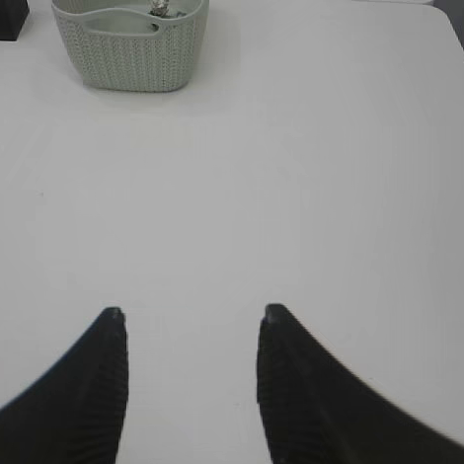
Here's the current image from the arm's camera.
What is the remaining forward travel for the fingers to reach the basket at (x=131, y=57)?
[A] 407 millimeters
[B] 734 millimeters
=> A
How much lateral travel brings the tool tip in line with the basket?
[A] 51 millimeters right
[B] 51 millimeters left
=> B
